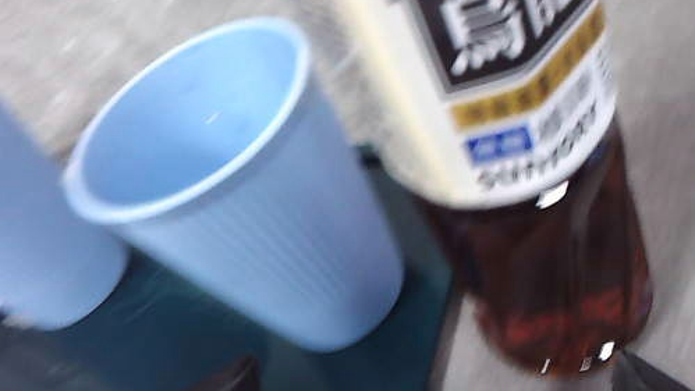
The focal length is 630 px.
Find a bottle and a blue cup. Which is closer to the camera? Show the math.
Bottle: pixel (465, 3), depth ≈ 10.4 cm
Blue cup: pixel (190, 128), depth ≈ 23.3 cm
Depths: 10.4 < 23.3
Answer: bottle
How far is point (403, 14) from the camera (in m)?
0.107
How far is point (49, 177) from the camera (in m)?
0.282
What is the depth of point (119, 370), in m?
0.283
